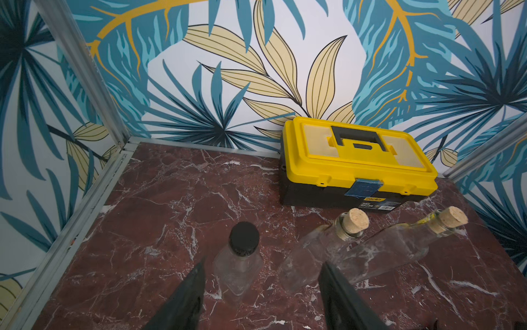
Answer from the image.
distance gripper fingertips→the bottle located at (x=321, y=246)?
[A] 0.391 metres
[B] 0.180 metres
B
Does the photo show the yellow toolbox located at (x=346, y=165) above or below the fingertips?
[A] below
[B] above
B
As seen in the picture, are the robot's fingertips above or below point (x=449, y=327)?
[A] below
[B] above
B
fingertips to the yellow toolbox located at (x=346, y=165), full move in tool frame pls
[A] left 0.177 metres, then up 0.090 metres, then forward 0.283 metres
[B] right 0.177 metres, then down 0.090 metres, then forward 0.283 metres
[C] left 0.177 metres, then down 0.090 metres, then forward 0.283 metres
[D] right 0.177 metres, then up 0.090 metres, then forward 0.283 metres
B
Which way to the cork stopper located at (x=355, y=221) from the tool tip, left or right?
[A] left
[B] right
B
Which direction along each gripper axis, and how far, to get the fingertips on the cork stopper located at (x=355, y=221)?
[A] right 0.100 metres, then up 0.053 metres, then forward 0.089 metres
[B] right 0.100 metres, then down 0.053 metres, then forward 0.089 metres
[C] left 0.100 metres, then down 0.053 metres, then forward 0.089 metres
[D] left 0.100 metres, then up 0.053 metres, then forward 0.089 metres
B
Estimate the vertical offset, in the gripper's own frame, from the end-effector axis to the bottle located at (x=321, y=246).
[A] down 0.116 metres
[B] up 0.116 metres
A
